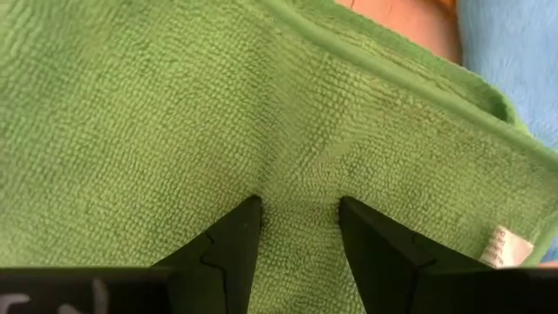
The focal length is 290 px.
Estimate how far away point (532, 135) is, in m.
0.103
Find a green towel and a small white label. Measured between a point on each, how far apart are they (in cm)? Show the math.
Green towel: at (188, 104), depth ≈ 9.9 cm
Small white label: at (508, 249), depth ≈ 11.0 cm
Offset across the image ≈ 13.3 cm
Depth offset = 11.0 - 9.9 = 1.1 cm
Total distance = √(offset across the image² + depth offset²) = √(13.3² + 1.1²) = 13.3 cm
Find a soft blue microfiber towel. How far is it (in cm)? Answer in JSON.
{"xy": [508, 27], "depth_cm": 10.4}
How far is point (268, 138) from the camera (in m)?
0.103
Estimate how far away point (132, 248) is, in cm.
10.4
